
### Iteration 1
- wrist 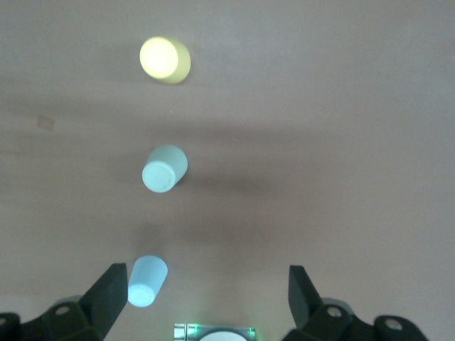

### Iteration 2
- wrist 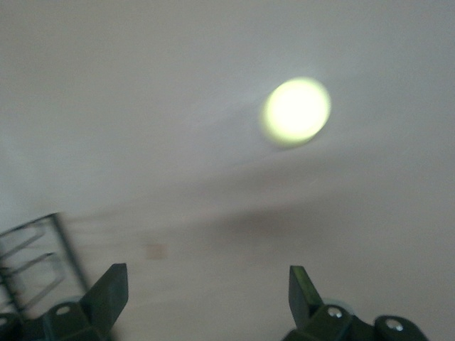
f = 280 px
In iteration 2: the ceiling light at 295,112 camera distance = 10 in.
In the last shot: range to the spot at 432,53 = 12 in.
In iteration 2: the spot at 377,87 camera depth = 13 in.
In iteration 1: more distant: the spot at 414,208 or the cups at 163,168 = The spot at 414,208.
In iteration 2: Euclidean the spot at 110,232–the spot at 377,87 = 16 in.
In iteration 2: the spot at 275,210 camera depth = 14 in.
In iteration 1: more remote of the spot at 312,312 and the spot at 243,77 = The spot at 243,77.
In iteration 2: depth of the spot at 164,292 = 15 in.
